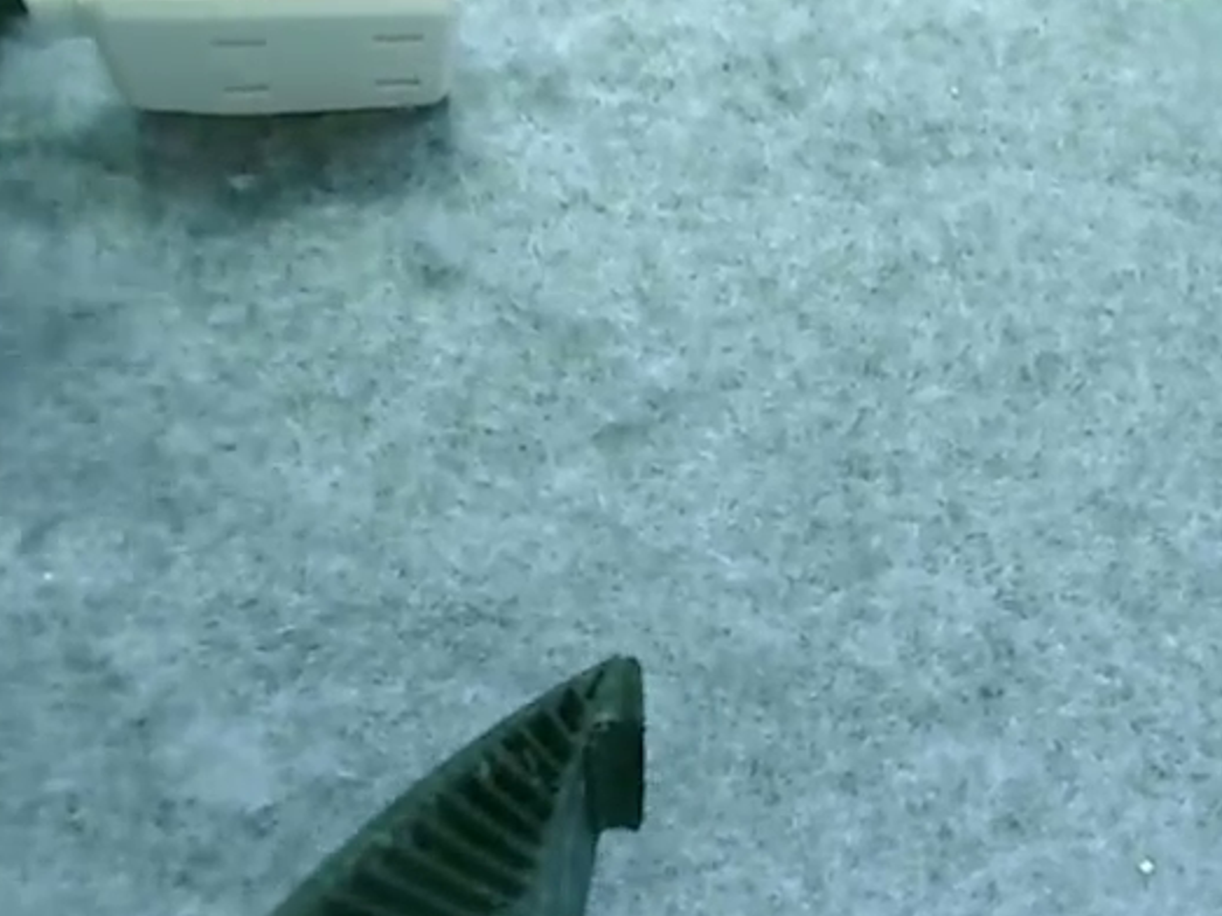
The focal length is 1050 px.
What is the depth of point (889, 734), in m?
0.156
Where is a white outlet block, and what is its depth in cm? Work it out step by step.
Location: (262, 12)
Edges: (36, 16), (454, 16)
Size in pixels = 454 - 36 = 418 px
Actual size ≈ 5.6 cm
Depth = focal length · actual size / size in pixels = 1050 · 5.6 / 418 = 14.1 cm
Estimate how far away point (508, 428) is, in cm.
15.9
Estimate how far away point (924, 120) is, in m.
0.187
